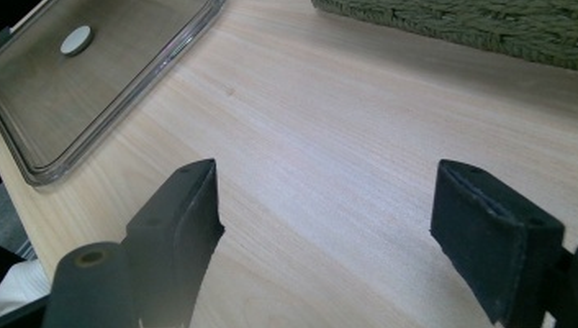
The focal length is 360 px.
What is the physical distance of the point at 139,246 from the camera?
68 mm

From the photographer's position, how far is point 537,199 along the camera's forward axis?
126 mm

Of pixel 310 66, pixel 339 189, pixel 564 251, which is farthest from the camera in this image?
pixel 310 66

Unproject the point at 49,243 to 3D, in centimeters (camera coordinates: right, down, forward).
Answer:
(-14.6, 4.9, 21.9)

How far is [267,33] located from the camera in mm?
237

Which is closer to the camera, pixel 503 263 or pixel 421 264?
pixel 503 263

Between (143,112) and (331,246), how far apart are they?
17.1 cm

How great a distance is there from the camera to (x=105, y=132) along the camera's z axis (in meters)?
0.250

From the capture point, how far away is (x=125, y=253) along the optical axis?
2.63 inches

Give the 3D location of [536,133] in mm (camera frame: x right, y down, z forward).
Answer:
(97, -12, 137)

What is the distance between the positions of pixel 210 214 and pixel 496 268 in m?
0.067

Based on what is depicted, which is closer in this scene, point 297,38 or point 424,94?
point 424,94

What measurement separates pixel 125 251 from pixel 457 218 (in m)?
0.075

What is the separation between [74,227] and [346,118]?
175 mm

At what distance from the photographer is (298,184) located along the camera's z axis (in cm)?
16.9

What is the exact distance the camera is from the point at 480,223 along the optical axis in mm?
77

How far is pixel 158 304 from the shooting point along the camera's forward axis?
0.072 meters

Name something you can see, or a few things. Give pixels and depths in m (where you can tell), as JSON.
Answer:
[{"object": "clear lid", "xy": [85, 69]}, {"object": "basket", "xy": [519, 13], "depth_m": 0.139}]
